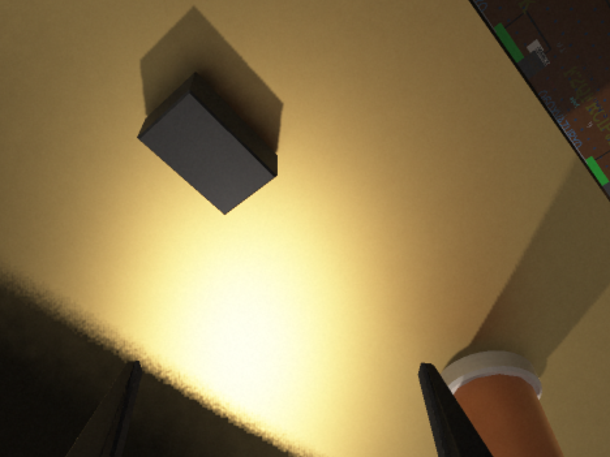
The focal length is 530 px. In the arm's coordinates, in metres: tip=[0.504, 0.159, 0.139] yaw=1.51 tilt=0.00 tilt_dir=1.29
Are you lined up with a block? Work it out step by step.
Block: pixel (209, 145)
Spot straight below the gripper: (278, 60)
Offset right in the picture ≈ -0.042 m
Offset up in the picture ≈ -0.041 m
Picture right, in the arm's axes = (cos(yaw), sin(yaw)) = (cos(1.51), sin(1.51)) = (0.061, 0.998)
Picture up, in the arm's axes = (-sin(yaw), cos(yaw)) = (-0.998, 0.061)
Move = offset right · picture right + offset up · picture up = -0.042 · (0.061, 0.998) + (-0.041) · (-0.998, 0.061) = (0.038, -0.044) m
Target = tip + move = (0.504, 0.159) + (0.038, -0.044) = (0.542, 0.115) m
Length of the move = √(0.038² + (-0.044)²) = 0.058 m
Lined up (within 0.02 m)? 0.058 ≥ 0.02, so no
